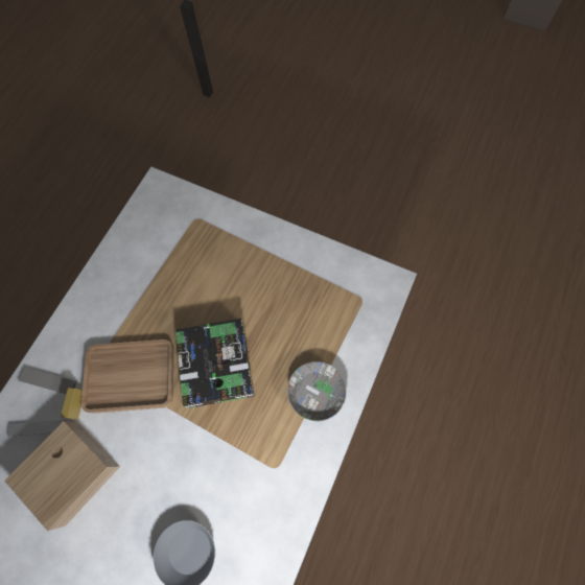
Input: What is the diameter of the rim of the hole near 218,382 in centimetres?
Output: 1.9 cm
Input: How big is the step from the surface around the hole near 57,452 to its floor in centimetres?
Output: 1.0 cm
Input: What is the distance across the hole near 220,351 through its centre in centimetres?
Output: 5.1 cm
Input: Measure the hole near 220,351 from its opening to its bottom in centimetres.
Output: 0.4 cm
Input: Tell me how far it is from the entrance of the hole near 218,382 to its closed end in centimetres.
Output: 2.9 cm
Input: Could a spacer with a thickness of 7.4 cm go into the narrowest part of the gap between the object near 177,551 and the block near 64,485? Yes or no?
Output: yes
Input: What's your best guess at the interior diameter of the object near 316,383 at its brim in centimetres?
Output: 10.8 cm
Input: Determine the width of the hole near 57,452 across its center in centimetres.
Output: 2.0 cm
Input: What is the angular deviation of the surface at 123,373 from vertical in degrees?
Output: 90°
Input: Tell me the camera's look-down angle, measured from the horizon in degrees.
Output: 70°
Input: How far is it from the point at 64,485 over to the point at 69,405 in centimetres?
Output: 13.8 cm
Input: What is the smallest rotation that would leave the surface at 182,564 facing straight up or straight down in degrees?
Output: 0°
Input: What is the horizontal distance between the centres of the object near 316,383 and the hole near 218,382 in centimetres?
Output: 18.3 cm
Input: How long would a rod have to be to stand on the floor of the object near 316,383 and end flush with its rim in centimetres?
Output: 2.3 cm
